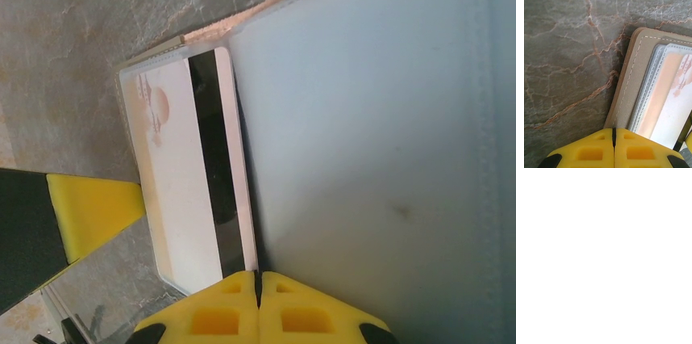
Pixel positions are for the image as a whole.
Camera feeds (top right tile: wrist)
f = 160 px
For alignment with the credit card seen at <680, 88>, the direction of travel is right.
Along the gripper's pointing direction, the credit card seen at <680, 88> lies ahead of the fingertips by 0.7 in.
